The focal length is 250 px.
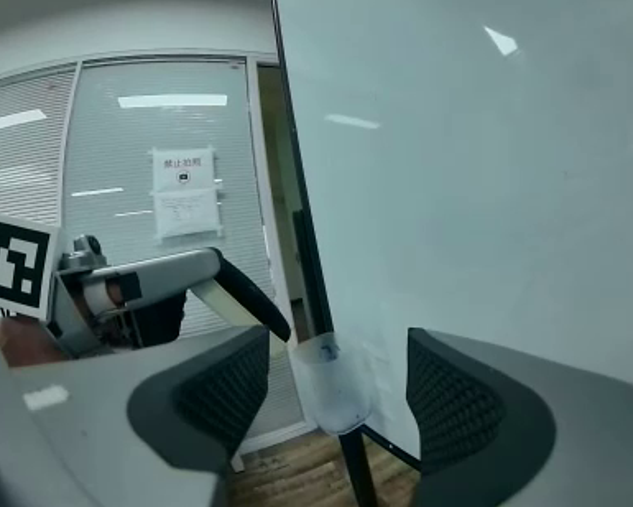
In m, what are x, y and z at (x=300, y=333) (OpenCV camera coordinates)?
(-0.101, 0.478, 1.482)

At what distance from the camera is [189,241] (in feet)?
3.906

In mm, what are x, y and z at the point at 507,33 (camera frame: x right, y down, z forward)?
(106, -119, 82)

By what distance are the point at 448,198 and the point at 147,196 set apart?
1366mm

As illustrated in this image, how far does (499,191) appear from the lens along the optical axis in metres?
0.120

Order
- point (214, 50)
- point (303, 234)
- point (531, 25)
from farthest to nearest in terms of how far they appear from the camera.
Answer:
point (214, 50)
point (303, 234)
point (531, 25)

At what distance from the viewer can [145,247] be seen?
3.648ft

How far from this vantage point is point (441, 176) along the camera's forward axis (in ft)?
0.500

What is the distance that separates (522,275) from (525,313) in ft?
0.078

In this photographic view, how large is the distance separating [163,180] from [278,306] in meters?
0.888

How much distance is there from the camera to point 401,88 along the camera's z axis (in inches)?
6.26

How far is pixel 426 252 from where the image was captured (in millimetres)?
179

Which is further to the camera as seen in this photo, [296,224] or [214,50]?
[214,50]

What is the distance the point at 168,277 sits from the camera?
16.8cm

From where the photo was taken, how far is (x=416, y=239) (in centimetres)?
18.5

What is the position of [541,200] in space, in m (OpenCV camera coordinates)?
(0.119, -0.024, 0.099)

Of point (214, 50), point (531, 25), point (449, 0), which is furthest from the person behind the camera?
point (214, 50)

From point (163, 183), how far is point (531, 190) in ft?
4.594

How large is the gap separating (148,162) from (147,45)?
32.39 inches

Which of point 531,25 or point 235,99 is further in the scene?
point 235,99

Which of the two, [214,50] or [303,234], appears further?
[214,50]

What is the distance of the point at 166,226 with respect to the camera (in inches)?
45.02

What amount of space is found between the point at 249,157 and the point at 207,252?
4.228ft
